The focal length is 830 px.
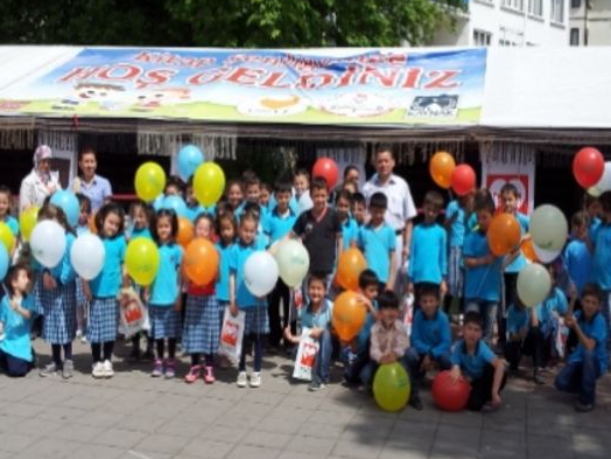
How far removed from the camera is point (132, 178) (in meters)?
15.6

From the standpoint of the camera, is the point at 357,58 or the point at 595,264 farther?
the point at 357,58

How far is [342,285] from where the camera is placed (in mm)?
7113

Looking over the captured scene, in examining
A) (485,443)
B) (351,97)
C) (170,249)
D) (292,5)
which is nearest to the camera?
(485,443)

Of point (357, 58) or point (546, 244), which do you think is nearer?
point (546, 244)

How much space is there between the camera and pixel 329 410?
21.4 feet

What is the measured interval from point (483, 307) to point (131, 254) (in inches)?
126

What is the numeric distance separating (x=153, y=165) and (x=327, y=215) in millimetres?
2169

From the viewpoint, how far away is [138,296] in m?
7.33

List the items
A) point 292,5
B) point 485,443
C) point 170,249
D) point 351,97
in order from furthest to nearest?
1. point 292,5
2. point 351,97
3. point 170,249
4. point 485,443

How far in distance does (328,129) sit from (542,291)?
4584 millimetres

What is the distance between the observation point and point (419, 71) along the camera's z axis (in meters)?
12.3

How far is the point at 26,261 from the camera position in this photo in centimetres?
737

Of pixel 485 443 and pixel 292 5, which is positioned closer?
pixel 485 443

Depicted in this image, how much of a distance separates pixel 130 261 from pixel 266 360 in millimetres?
1941

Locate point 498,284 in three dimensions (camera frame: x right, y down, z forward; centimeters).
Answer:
(174, 49, 751)

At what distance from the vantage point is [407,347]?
21.9 feet

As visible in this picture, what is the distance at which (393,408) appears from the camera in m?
6.48

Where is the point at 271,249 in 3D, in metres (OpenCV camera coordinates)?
(-0.30, 0.17, 7.33)

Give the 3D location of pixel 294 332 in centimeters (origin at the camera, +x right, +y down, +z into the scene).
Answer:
(-11, 104, 845)

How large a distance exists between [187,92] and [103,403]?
21.7 feet

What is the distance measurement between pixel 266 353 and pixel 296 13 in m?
11.0

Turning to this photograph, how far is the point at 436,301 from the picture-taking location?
711 cm
